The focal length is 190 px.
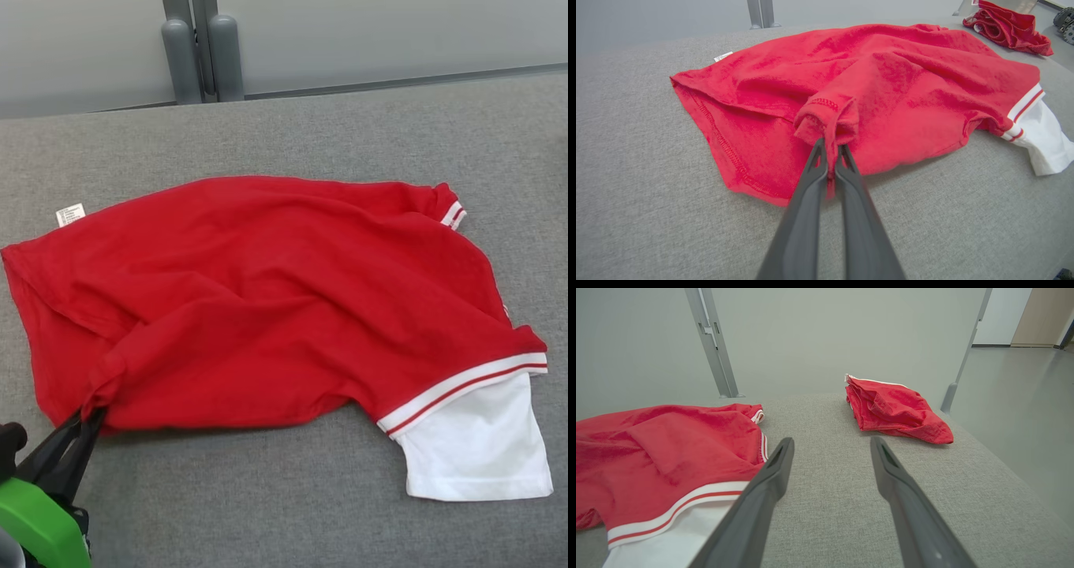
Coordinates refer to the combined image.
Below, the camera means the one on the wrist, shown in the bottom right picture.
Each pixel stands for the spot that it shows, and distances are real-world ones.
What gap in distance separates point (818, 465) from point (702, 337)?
68.5 centimetres

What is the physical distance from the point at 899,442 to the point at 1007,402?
226.2 cm

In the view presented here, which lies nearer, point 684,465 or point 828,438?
point 684,465

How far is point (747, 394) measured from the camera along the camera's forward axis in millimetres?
786

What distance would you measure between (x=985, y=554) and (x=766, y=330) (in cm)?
76.2

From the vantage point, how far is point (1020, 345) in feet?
10.00

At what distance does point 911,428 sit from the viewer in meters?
0.29

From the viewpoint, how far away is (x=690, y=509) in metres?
0.18

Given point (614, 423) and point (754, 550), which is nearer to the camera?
point (754, 550)

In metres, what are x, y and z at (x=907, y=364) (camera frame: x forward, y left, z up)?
(0.789, -0.338, 0.268)

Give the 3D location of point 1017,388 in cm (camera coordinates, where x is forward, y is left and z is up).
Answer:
(204.1, -211.5, 45.1)

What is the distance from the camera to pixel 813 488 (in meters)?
0.23

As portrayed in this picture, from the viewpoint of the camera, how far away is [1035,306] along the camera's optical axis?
2.68 meters

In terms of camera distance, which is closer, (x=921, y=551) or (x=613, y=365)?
(x=921, y=551)

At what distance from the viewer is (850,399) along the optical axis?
0.34 metres

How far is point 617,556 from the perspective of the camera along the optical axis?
154 mm

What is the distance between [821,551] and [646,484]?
206 mm
